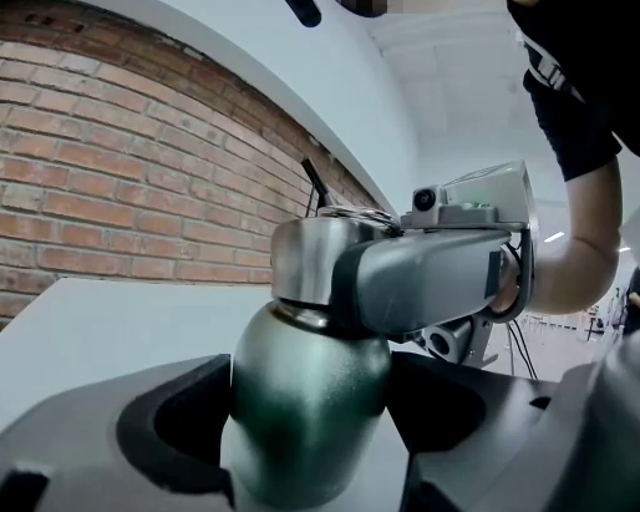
Identify the one closer to the camera: the point at (255, 429) or the point at (277, 167).
(1) the point at (255, 429)
(2) the point at (277, 167)
1
Which one is deeper in the image, the point at (222, 167) or the point at (287, 197)?
(1) the point at (222, 167)
(2) the point at (287, 197)
2
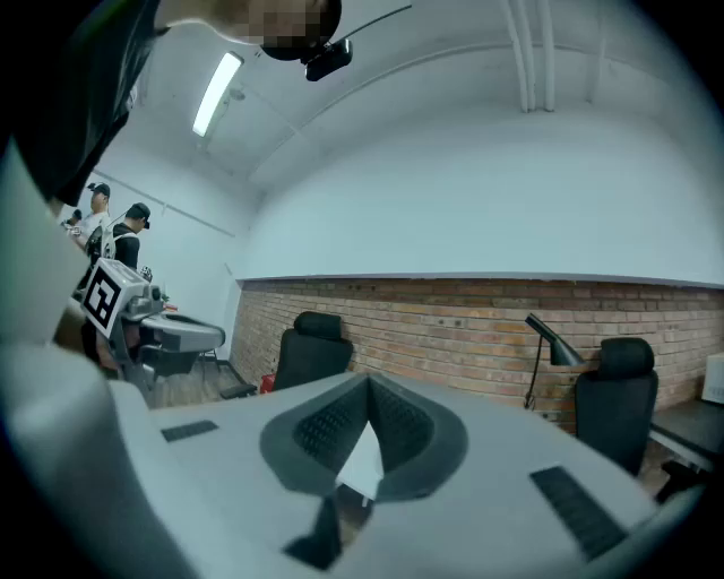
Identify the one closer to the camera: the point at (213, 219) or the point at (382, 153).
(1) the point at (382, 153)
(2) the point at (213, 219)
1
Which one is deeper in the image, the point at (221, 269) or the point at (419, 160)?
(1) the point at (221, 269)
(2) the point at (419, 160)
1
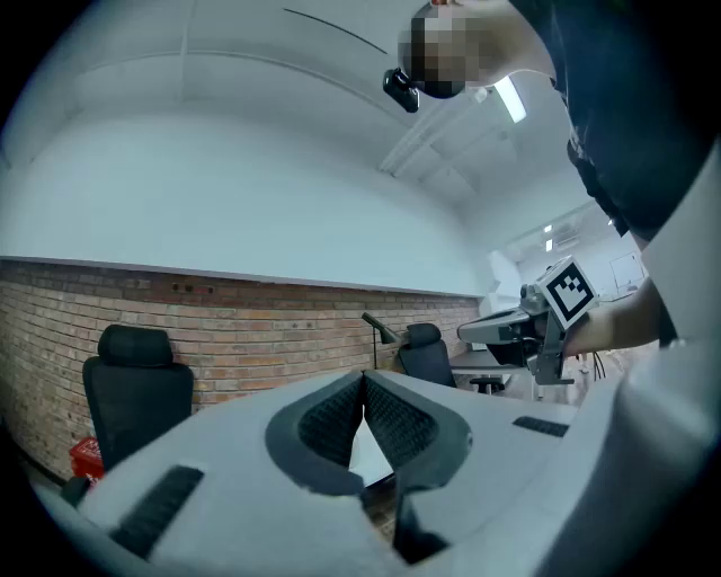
Identify the one closer to the camera: the point at (297, 231) or the point at (222, 348).
(1) the point at (222, 348)
(2) the point at (297, 231)
1
Which one is deeper in the image, the point at (492, 269) or the point at (331, 228)?
(1) the point at (331, 228)
(2) the point at (492, 269)
2
